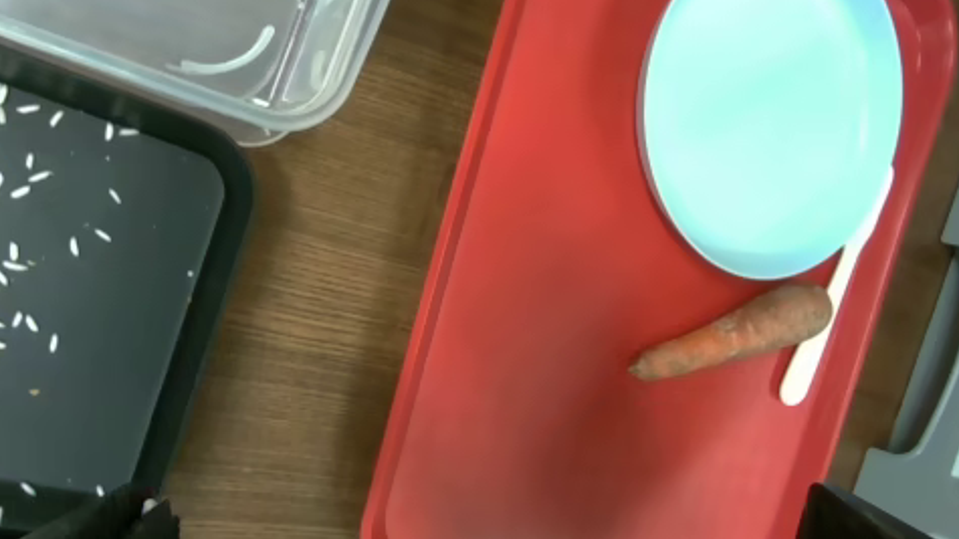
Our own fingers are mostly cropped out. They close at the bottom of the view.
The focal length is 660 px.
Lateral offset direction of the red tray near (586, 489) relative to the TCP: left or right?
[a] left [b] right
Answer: b
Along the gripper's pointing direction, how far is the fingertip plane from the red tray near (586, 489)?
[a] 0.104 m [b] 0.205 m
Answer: b
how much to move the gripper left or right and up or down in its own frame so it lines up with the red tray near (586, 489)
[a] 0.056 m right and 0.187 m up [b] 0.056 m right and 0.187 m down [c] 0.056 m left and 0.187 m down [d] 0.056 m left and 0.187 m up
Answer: b
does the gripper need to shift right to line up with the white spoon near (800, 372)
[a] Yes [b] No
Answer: a
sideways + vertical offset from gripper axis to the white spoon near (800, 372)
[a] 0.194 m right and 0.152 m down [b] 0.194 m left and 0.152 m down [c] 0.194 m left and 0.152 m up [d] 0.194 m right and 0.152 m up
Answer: a
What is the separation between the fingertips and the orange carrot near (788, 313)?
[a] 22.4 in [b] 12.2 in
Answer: b
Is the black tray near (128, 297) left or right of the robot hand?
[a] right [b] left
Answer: b
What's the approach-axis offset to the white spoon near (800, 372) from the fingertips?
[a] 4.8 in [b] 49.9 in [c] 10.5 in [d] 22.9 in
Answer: c
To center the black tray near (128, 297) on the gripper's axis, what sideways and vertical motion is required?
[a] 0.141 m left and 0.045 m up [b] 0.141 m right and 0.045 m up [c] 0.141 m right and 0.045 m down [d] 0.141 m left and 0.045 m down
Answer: d
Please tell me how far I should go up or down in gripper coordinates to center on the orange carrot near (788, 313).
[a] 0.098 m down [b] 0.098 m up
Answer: a
